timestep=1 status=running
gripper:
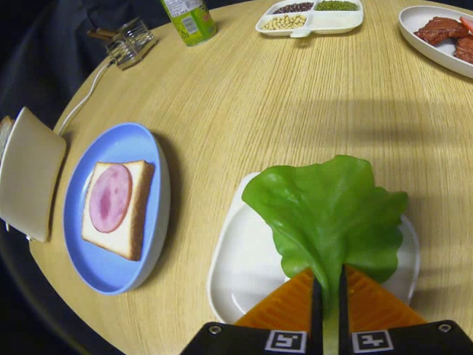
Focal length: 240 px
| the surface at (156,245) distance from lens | 19cm. |
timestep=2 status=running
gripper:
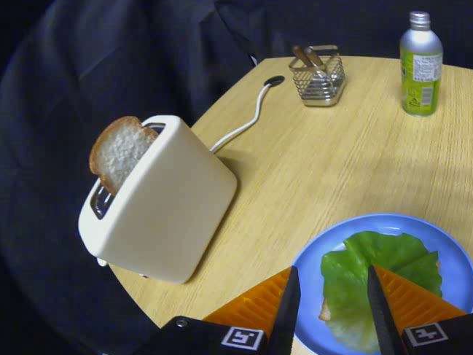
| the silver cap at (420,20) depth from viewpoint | 17cm. |
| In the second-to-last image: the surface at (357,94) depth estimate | 20cm. |
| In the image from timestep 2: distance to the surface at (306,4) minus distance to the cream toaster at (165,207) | 26cm. |
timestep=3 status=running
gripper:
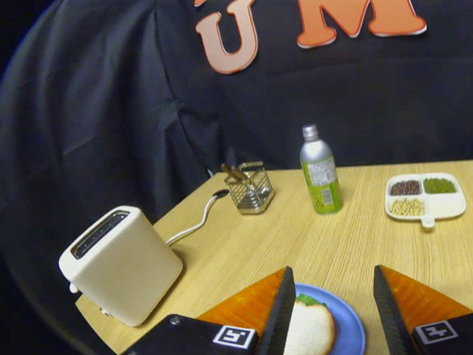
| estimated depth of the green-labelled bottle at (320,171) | 42cm. |
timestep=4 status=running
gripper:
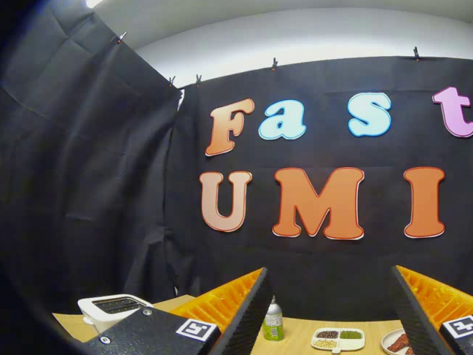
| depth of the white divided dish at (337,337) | 54cm. |
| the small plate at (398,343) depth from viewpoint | 39cm. |
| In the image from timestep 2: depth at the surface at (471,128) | 23cm. |
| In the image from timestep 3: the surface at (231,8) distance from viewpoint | 68cm. |
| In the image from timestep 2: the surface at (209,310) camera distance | 30cm. |
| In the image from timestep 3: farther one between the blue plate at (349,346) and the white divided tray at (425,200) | The white divided tray. |
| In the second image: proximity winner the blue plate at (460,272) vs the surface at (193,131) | The blue plate at (460,272). |
